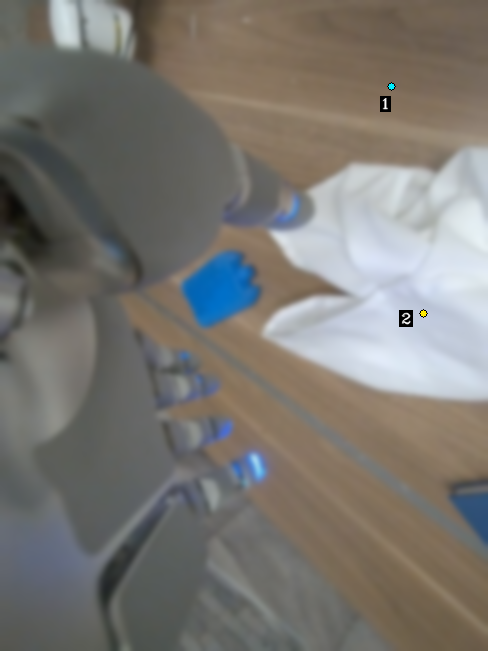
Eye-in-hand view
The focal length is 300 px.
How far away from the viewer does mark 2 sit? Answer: 9.6in.
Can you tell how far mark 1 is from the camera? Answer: 10.2in.
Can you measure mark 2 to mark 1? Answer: 8.0in.
